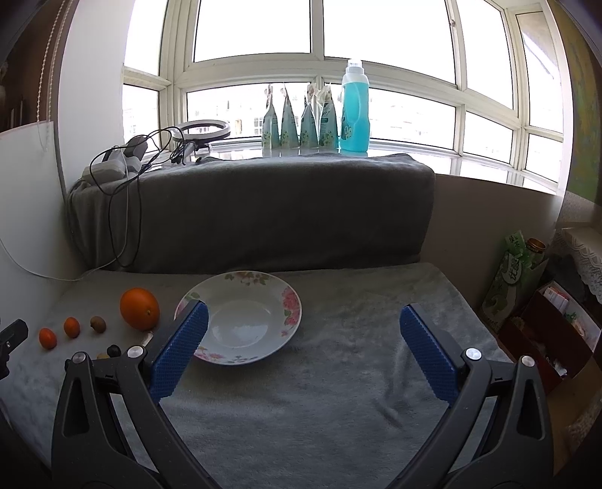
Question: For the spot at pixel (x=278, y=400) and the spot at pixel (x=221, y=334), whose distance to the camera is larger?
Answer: the spot at pixel (x=221, y=334)

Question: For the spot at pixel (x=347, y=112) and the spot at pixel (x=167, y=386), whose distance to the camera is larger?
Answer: the spot at pixel (x=347, y=112)

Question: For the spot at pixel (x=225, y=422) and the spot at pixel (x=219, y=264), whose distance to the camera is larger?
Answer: the spot at pixel (x=219, y=264)

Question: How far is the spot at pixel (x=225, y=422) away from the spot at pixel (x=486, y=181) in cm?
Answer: 65 cm

